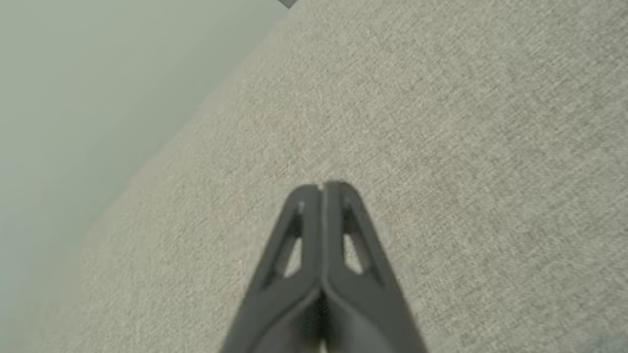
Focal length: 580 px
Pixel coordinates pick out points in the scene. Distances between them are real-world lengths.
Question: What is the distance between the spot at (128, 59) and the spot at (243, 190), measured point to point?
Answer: ~48.1 cm

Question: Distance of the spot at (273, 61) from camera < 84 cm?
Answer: yep

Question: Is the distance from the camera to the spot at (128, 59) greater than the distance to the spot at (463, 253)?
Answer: yep

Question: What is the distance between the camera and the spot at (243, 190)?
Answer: Approximately 30.1 cm.

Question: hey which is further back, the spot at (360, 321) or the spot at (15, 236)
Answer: The spot at (15, 236) is the farther one.

